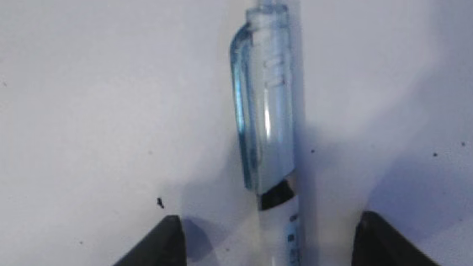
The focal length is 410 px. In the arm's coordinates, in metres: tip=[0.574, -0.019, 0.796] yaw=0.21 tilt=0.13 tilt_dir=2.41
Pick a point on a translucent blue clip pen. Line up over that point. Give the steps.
Translucent blue clip pen: at (271, 146)
Where the gripper would land: (267, 225)
Gap right in the picture ≈ 0.001 m
Gap up in the picture ≈ 0.025 m
Picture right, in the arm's axes = (cos(yaw), sin(yaw)) = (cos(0.21), sin(0.21)) = (0.978, 0.208)
Picture up, in the arm's axes = (-sin(yaw), cos(yaw)) = (-0.208, 0.978)
Move = gap right * picture right + gap up * picture up = 0.001 * (0.978, 0.208) + 0.025 * (-0.208, 0.978) = (-0.004, 0.025) m
New position = tip + move = (0.574, -0.019) + (-0.004, 0.025) = (0.570, 0.006) m
Distance to move = sqrt((-0.004)^2 + 0.025^2) = 0.025 m
Lined up already (within 0.02 m)? 0.025 >= 0.02, so no
